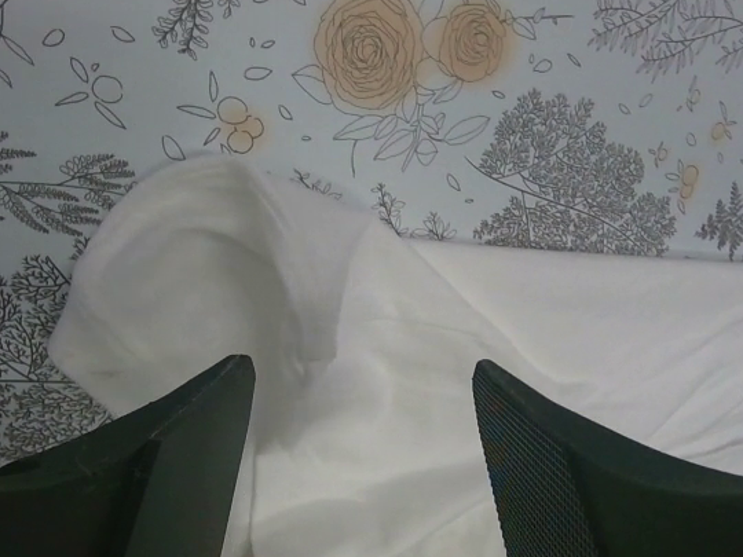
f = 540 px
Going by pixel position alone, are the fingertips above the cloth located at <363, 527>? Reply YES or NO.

YES

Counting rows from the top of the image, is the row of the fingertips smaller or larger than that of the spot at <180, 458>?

smaller

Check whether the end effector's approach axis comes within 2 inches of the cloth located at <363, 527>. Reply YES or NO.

NO

